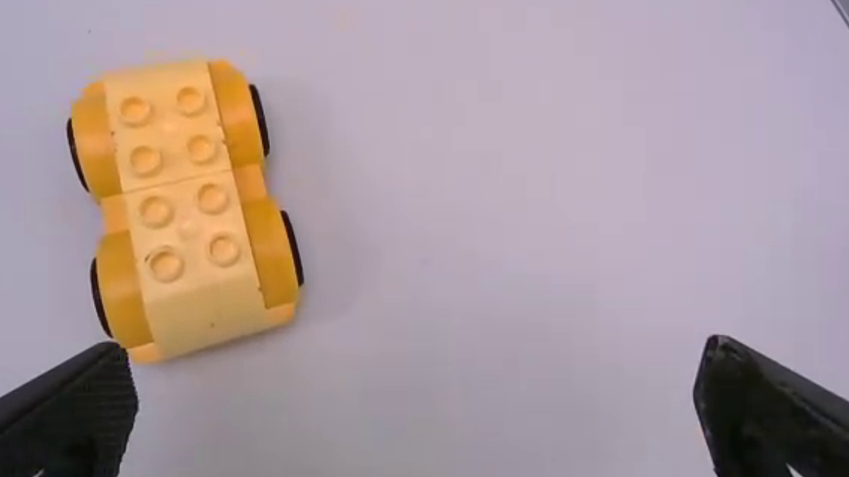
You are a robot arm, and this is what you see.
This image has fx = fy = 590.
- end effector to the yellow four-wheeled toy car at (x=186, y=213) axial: 8 centimeters
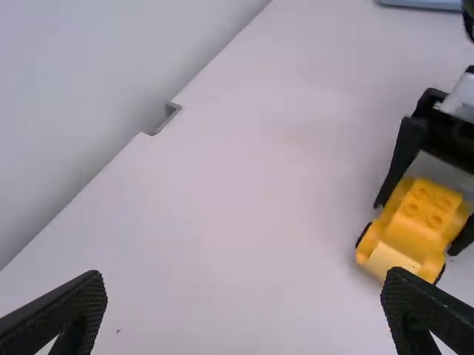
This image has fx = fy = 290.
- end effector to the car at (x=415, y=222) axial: 11 centimeters
